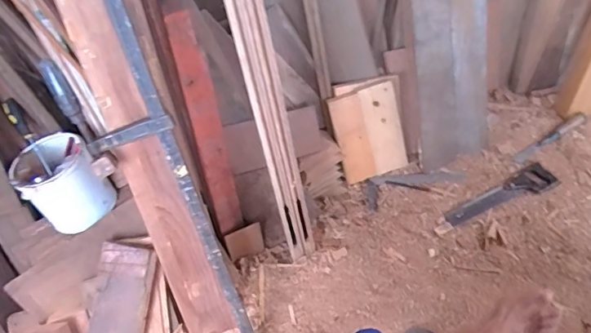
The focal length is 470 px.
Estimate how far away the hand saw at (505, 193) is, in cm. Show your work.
Endpoints: (444, 217), (550, 172)
Real size ~ 33.5 cm
Size in pixels = sqrt((550 - 444)**2 + (217 - 172)**2) = 115 px
Distance from the camera = focal length * real size / size in pixels = 470 * 33.5 / 115 = 136.9 cm
